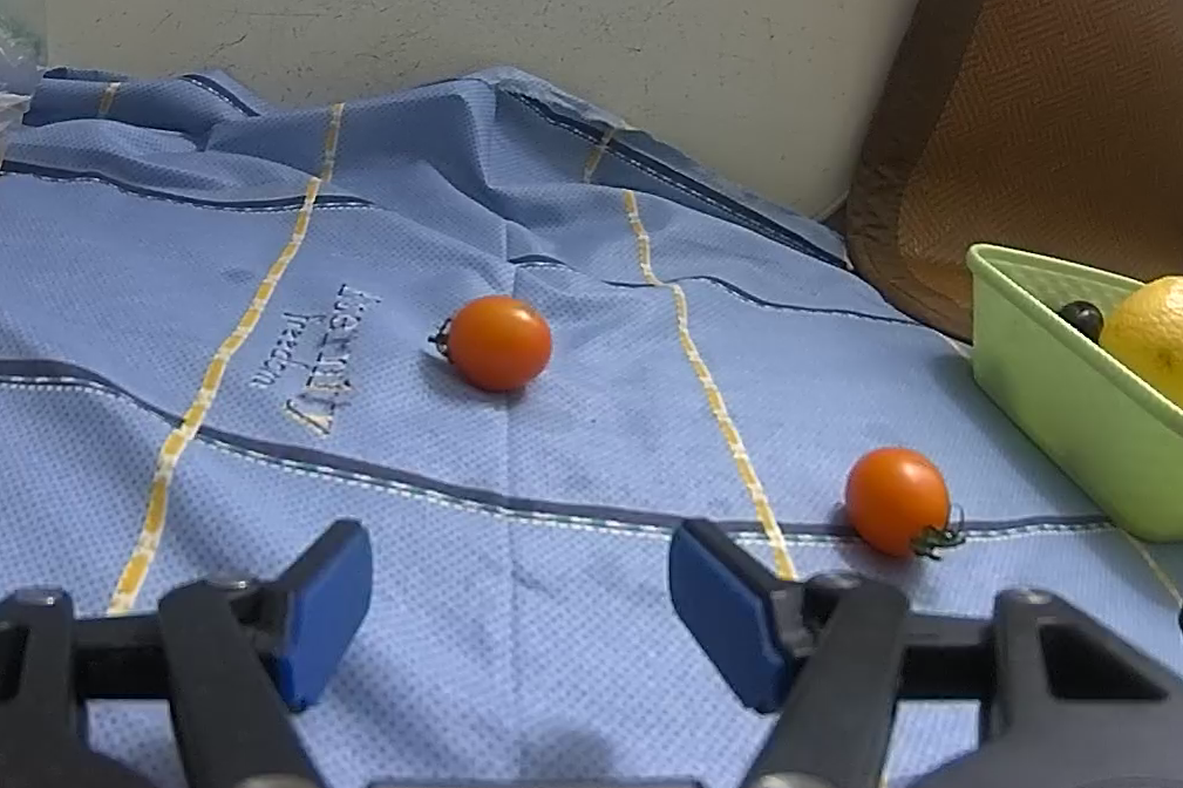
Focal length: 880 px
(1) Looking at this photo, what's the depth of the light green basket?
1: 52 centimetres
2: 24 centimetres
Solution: 2
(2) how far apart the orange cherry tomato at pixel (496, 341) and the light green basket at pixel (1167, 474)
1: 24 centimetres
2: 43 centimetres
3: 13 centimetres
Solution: 1
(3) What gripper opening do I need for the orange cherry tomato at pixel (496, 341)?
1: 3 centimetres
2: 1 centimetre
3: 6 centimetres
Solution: 1
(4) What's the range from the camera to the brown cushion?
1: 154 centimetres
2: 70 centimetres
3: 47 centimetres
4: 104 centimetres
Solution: 3
